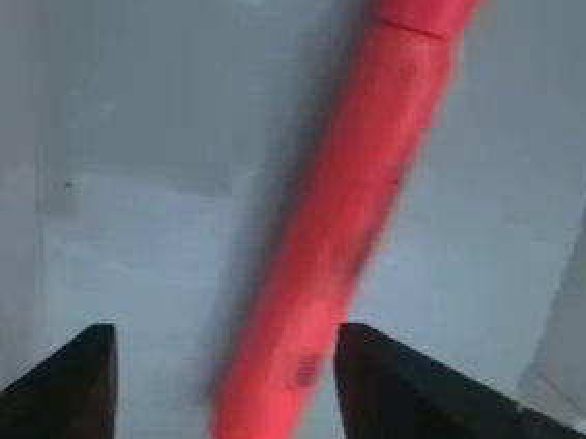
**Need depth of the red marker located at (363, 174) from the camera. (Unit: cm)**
That's 12.8 centimetres.

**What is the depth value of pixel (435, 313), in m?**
It's about 0.164 metres away.

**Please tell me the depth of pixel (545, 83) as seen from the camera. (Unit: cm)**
Estimated at 14.8 centimetres.

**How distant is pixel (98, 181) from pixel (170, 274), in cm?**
About 2.6 centimetres, straight-line.

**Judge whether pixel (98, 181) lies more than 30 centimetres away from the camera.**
no

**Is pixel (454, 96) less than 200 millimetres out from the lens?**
yes

